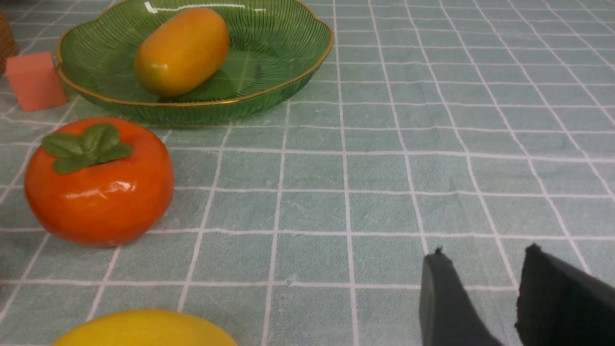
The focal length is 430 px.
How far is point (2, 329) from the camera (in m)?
0.23
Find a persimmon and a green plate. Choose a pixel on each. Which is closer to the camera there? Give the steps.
Persimmon: pixel (99, 181), depth ~ 23.7 cm
Green plate: pixel (280, 37), depth ~ 47.4 cm
Depths: 23.7 < 47.4
Closer to the camera: persimmon
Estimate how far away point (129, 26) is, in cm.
46.2
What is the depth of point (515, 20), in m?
0.56
